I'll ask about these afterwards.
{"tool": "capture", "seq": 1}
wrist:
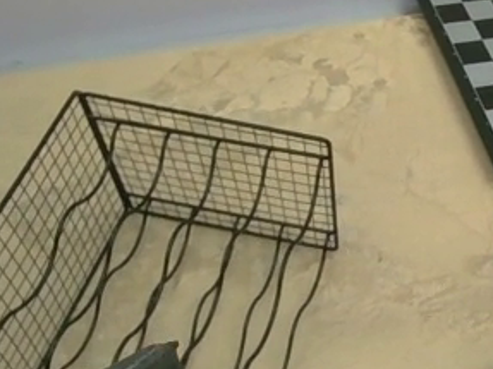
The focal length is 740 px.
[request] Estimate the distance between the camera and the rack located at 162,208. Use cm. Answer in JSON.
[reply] {"value_cm": 71.4}
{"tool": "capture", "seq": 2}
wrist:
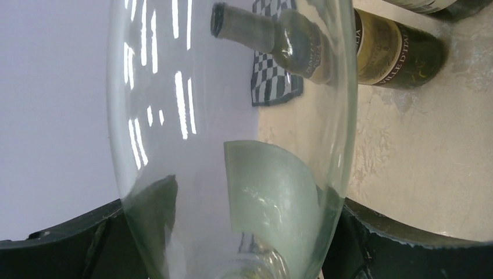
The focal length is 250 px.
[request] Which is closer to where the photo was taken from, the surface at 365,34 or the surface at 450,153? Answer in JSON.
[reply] {"value": "surface at 365,34"}
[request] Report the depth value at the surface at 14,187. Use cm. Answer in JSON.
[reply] {"value_cm": 53.8}
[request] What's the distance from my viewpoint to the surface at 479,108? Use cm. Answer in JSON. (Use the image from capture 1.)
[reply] {"value_cm": 73.7}
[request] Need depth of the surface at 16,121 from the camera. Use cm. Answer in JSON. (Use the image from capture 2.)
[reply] {"value_cm": 53.1}
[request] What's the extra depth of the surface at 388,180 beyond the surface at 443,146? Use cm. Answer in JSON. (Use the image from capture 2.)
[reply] {"value_cm": 6.4}
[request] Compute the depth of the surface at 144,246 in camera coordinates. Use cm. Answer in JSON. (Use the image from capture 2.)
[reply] {"value_cm": 11.1}
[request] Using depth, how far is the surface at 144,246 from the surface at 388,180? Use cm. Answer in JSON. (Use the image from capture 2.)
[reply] {"value_cm": 35.5}
